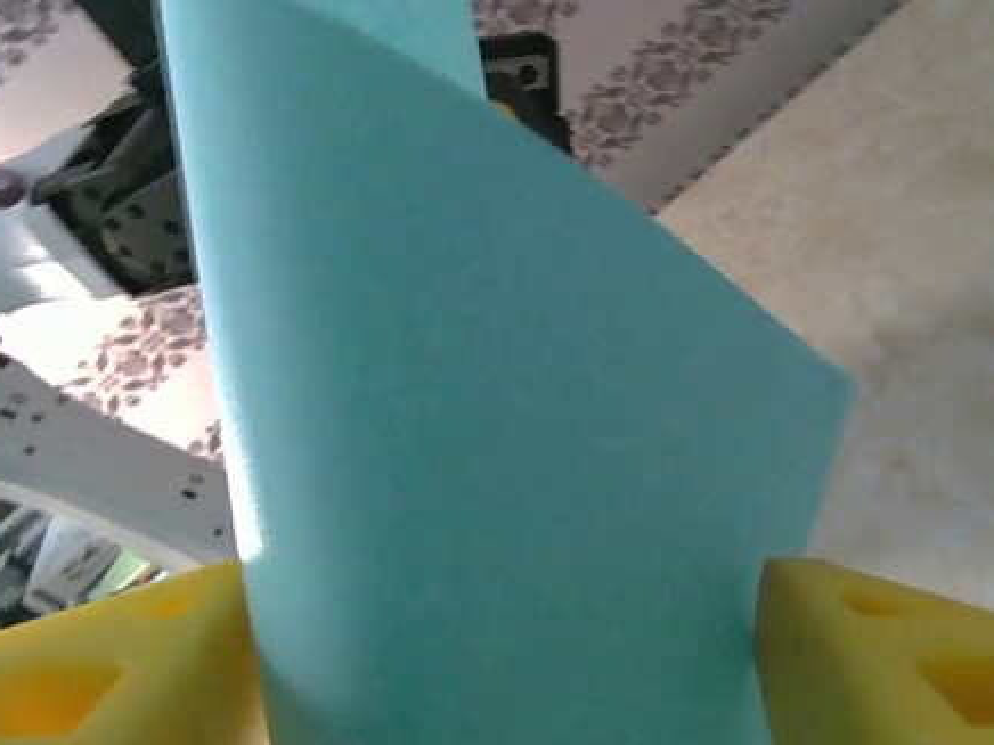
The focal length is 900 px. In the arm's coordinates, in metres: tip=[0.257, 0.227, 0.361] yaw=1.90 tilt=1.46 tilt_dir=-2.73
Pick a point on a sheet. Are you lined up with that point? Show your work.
Sheet: pixel (470, 438)
Going straight down, the gripper lands at: (521, 603)
Gap right in the image ≈ 0.013 m (as if seen from straight overhead; perspective puts the point's pixel left of the landing spot)
Gap up in the image ≈ -0.002 m
Image right, in the arm's axes = (cos(yaw), sin(yaw)) = (cos(1.90), sin(1.90)) = (-0.323, 0.946)
Image up, in the arm's axes = (-sin(yaw), cos(yaw)) = (-0.946, -0.323)
Move = gap right · image right + gap up · image up = 0.013 · (-0.323, 0.946) + (-0.002) · (-0.946, -0.323) = (-0.002, 0.013) m
New position = tip + move = (0.257, 0.227) + (-0.002, 0.013) = (0.255, 0.240) m
Distance to move = √((-0.002)² + 0.013²) = 0.013 m
Lined up (within 0.02 m)? 0.013 < 0.02, so yes
